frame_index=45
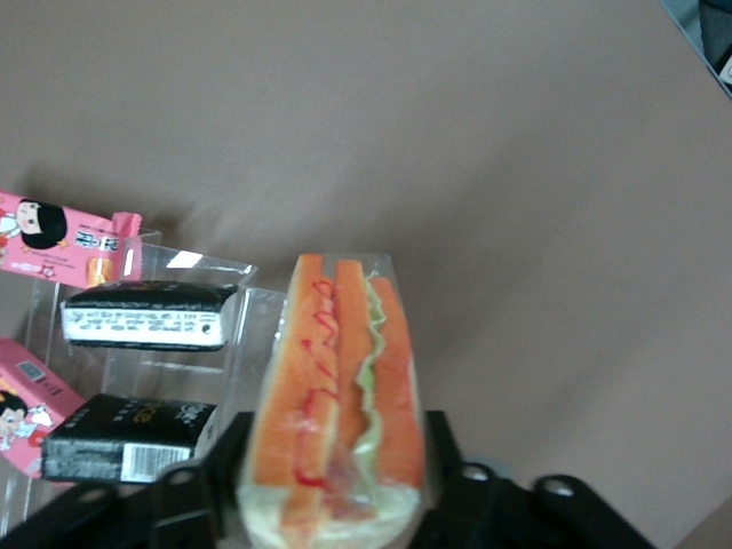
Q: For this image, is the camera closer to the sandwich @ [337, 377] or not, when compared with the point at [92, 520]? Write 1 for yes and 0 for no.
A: 0
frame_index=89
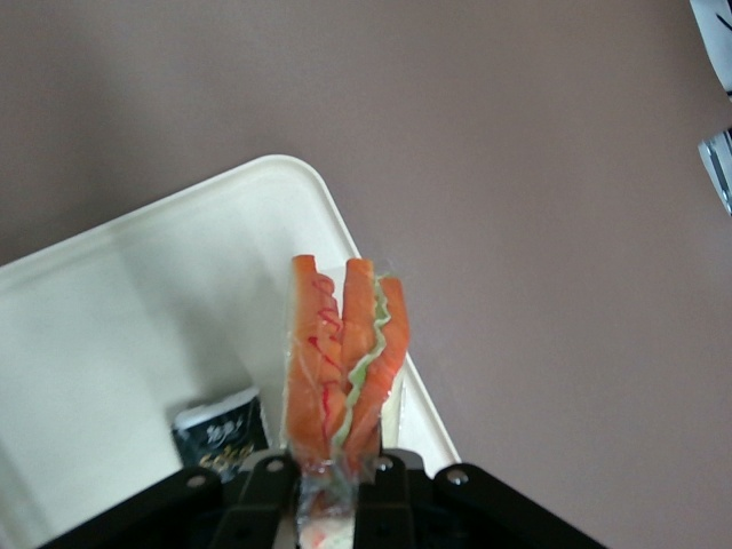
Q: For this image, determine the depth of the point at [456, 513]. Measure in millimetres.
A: Around 97 millimetres.
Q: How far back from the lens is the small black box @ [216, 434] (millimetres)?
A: Around 268 millimetres.
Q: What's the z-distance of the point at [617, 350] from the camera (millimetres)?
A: Around 372 millimetres.
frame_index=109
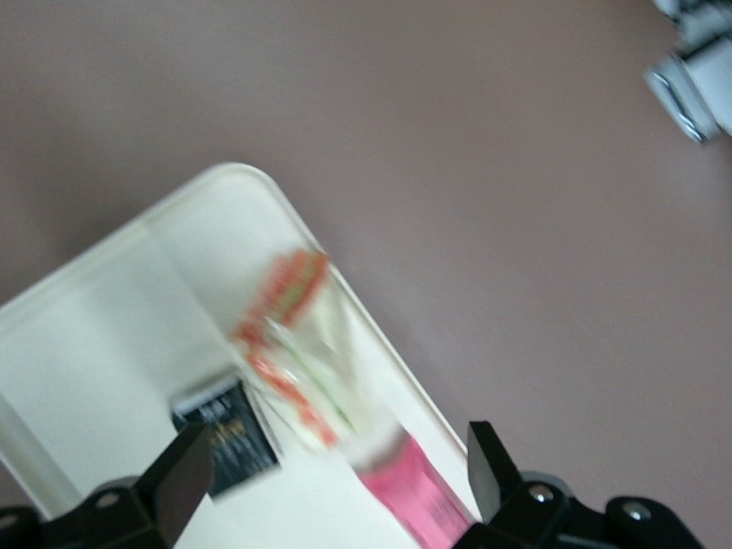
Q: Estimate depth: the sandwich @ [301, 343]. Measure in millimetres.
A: Around 337 millimetres.
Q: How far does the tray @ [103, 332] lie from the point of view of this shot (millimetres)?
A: Around 325 millimetres.
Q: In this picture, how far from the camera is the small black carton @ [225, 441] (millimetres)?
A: Around 311 millimetres.
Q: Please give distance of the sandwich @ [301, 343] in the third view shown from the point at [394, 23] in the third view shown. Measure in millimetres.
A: Around 277 millimetres.
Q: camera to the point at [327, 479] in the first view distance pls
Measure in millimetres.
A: Around 115 millimetres.
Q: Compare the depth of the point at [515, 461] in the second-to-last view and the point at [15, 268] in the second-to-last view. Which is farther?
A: The point at [515, 461] in the second-to-last view.
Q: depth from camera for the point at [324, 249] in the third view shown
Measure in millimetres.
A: Around 353 millimetres.
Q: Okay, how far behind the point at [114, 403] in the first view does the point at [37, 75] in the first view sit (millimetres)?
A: Around 68 millimetres.
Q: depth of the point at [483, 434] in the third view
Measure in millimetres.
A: Around 125 millimetres.
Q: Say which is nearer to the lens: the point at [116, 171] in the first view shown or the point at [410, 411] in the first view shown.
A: The point at [410, 411] in the first view shown.
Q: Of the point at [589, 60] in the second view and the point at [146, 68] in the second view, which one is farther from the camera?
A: The point at [589, 60] in the second view.
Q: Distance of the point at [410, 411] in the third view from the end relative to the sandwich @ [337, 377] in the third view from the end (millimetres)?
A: Around 26 millimetres.
